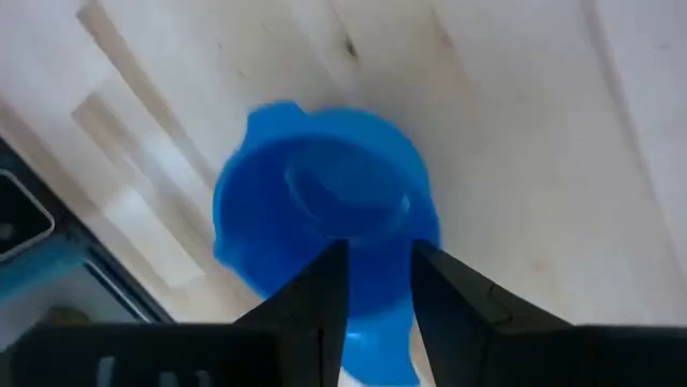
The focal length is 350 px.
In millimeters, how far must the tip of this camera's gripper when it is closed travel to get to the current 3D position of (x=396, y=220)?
36

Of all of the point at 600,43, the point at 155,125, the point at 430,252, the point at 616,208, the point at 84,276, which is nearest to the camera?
the point at 430,252

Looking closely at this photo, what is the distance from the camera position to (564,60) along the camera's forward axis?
0.12 m

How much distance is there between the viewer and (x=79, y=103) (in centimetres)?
17.9

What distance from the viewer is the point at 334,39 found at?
135 mm

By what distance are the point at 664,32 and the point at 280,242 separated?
152mm

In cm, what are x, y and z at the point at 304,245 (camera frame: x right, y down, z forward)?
(-1.8, 2.1, 14.9)

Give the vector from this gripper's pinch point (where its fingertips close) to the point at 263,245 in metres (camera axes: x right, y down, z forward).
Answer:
(-0.044, 0.002, 0.031)

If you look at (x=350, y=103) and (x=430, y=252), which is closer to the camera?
(x=430, y=252)

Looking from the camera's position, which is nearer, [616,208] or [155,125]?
[616,208]

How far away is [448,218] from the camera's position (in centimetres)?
16.0

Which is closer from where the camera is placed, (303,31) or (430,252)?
(430,252)

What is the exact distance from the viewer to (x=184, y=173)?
0.18 m

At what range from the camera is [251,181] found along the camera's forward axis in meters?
0.13

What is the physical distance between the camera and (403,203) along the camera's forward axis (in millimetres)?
141

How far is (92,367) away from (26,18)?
8.13 inches

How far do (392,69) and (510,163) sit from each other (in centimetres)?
6.1

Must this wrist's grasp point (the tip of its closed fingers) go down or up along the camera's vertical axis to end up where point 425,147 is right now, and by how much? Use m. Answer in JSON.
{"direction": "up", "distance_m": 0.039}

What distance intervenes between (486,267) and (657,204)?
7.0cm

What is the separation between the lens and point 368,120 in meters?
0.14

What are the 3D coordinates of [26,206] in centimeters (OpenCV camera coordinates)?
(-18.8, 0.6, 20.2)

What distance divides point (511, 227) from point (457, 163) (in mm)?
39

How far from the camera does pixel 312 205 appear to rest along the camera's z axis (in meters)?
0.15

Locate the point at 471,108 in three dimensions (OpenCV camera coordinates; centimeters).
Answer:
(4.9, -3.4, 13.5)

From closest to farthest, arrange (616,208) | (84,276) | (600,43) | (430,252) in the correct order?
(430,252) → (600,43) → (616,208) → (84,276)

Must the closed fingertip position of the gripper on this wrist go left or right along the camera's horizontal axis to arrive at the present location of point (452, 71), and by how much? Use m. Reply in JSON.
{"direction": "right", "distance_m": 0.029}

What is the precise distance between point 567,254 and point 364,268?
0.09m
